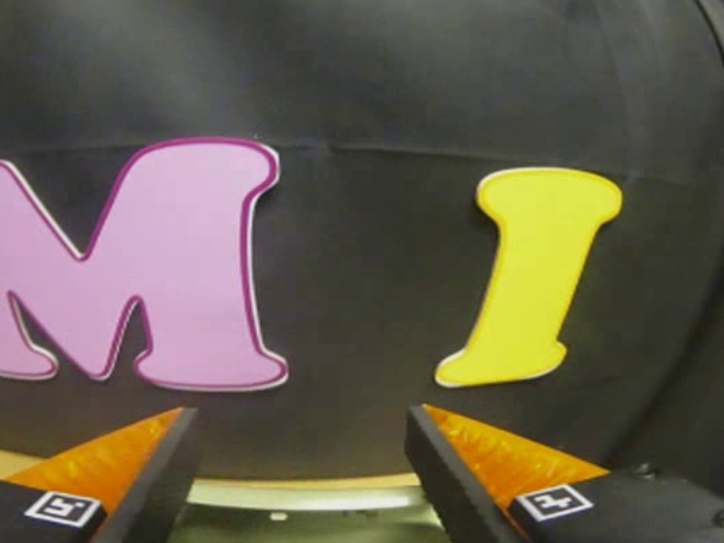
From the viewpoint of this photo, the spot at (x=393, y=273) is 349 millimeters away.
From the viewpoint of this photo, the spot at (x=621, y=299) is 428 millimeters away.
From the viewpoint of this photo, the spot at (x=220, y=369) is 352 millimeters away.
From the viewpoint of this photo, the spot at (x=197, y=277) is 312 millimeters away.
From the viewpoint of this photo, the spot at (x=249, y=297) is 329 millimeters away.
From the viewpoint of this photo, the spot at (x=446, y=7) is 265 millimeters away.
